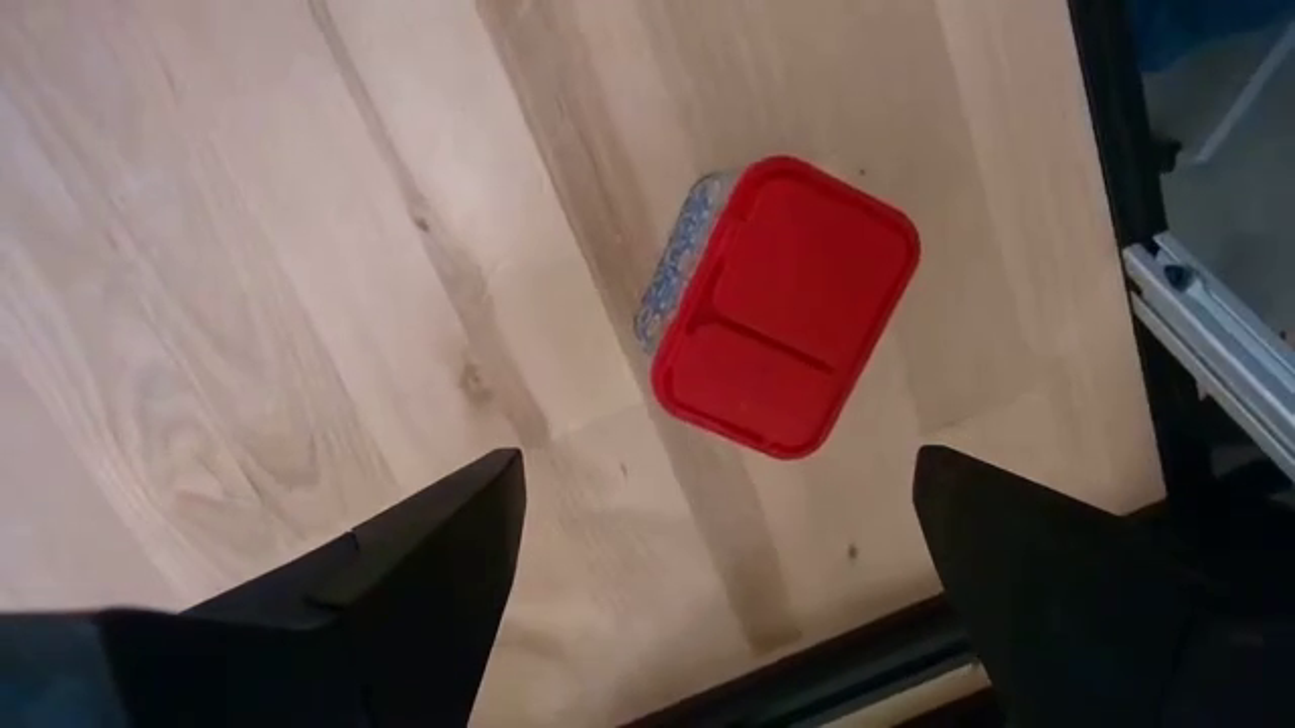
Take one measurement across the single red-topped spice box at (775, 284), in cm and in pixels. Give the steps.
Actual size ≈ 6.4 cm
Edges: (704, 427), (829, 176)
Size in pixels = √((829 - 704)² + (427 - 176)²) = 280 px
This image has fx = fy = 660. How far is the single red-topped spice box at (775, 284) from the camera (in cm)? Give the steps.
Depth = focal length · actual size / size in pixels = 660 · 6.4 / 280 = 15.1 cm
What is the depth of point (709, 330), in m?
0.15
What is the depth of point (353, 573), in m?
0.06
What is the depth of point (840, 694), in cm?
25.5
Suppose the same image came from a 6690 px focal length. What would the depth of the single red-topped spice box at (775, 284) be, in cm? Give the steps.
Depth = focal length · actual size / size in pixels = 6690 · 6.4 / 280 = 152.9 cm
